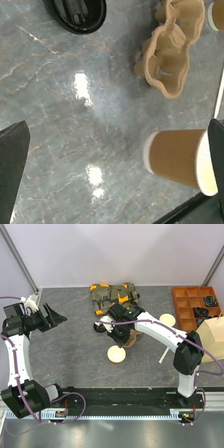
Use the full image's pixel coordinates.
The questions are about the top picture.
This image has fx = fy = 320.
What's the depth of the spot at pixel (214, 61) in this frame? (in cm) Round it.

67 cm.

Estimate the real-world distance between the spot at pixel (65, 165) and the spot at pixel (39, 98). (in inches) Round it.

4 in.

